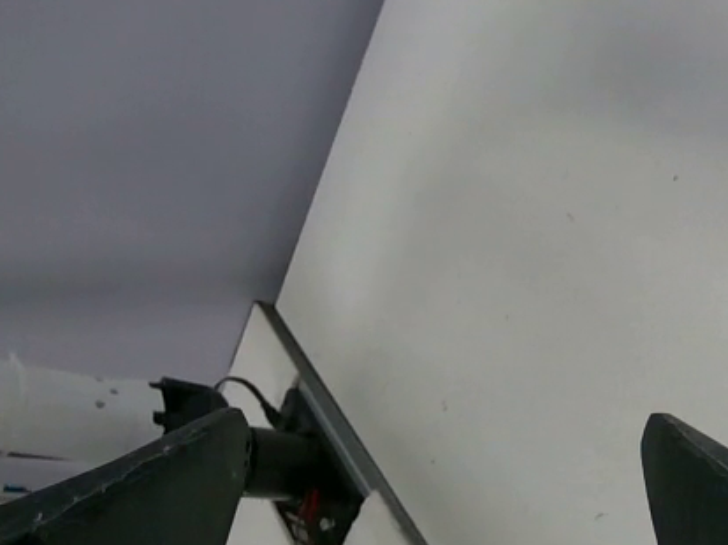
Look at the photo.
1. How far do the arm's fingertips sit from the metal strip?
0.433 m
